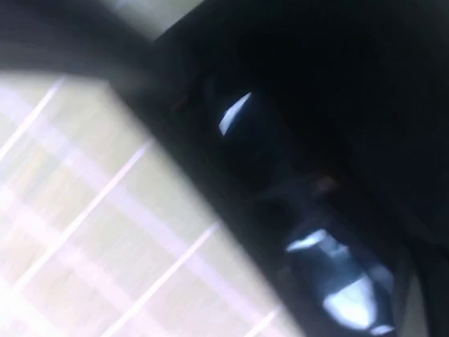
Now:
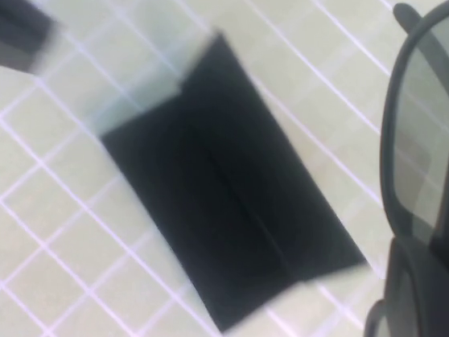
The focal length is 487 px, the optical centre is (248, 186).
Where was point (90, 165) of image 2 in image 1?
[111, 117]
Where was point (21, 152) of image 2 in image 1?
[6, 97]
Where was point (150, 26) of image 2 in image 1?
out of view
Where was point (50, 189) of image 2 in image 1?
[54, 157]
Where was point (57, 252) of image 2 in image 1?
[76, 255]
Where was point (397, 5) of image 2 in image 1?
out of view
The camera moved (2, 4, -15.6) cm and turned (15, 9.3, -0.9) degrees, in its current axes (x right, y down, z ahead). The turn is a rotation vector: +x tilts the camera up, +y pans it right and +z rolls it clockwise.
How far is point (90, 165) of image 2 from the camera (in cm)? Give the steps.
Same point in image 1: (111, 117)
Lens distortion: small
Corrected for the turn = (111, 117) rotated by (-15, -9.3, 0.9) degrees = (21, 242)
Parallax in y = 242 − 165 = 77 px
Pixels from centre = 242 − 186 = 56 px
Depth = (focal length × move down − pixels from centre × move ahead) / parallax = (487 × 4 − 56 × (-15.6)) / 77 = (1948 − (-873.6)) / 77 = 2821.6 / 77 = 36.6 cm
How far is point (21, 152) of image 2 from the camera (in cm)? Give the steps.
Same point in image 1: (6, 97)
Lens distortion: small
Corrected for the turn = (6, 97) rotated by (-15, -9.3, 0.9) degrees = (-97, 219)
Parallax in x = -97 − 21 = -118 px
Pixels from centre = -97 − 248 = -345 px
Depth = (focal length × move right − pixels from centre × move ahead) / parallax = (487 × 2 − (-345) × (-15.6)) / (-118) = (974 − 5382) / (-118) = -4408 / (-118) = 37.4 cm
